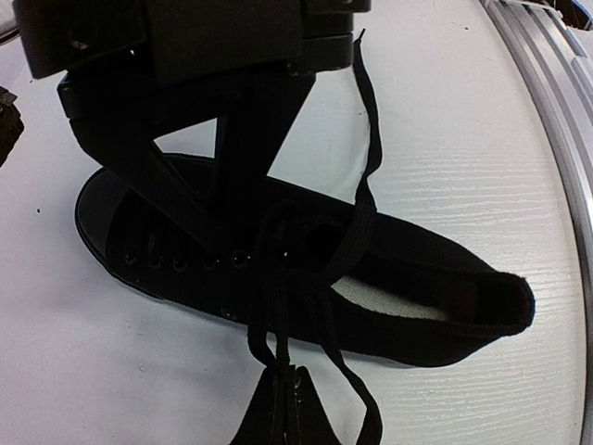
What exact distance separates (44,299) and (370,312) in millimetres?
255

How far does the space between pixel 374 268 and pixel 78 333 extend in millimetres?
210

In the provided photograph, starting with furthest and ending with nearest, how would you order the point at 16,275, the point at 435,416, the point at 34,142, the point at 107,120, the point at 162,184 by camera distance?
the point at 34,142 > the point at 16,275 > the point at 435,416 > the point at 162,184 > the point at 107,120

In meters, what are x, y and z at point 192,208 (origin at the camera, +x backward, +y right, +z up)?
(-0.107, -0.034, 0.003)

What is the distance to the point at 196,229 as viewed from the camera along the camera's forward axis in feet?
0.381

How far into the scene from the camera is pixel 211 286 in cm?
13.6

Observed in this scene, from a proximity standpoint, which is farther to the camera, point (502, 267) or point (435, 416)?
point (502, 267)

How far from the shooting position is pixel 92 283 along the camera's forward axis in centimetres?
19.9

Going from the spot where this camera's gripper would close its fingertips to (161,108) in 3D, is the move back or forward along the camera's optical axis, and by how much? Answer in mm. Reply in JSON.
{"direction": "back", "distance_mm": 24}

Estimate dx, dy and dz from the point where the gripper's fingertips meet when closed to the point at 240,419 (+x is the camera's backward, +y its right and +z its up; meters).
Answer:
(-0.057, -0.027, -0.062)

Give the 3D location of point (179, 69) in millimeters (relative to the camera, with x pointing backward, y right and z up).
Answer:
(-47, -18, 25)

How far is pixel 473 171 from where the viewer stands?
0.180m

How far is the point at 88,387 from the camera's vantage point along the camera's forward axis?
0.170 m

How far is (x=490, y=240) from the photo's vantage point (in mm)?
162

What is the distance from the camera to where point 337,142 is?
0.204 meters

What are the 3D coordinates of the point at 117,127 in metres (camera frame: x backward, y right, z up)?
(-0.067, -0.041, 0.022)

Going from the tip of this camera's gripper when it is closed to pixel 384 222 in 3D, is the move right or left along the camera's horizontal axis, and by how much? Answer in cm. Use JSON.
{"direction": "right", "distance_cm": 4.3}

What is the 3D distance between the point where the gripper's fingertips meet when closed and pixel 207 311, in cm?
6.2

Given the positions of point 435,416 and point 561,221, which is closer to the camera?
point 435,416

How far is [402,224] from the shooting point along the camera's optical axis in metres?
0.139

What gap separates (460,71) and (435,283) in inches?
7.15

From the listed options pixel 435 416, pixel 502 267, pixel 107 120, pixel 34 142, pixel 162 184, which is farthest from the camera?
pixel 34 142

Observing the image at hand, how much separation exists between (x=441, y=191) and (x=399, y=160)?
0.109ft

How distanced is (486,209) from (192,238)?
17.0 cm

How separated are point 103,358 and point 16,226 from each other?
18.6cm

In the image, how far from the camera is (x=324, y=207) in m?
0.149

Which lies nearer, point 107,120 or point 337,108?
point 107,120
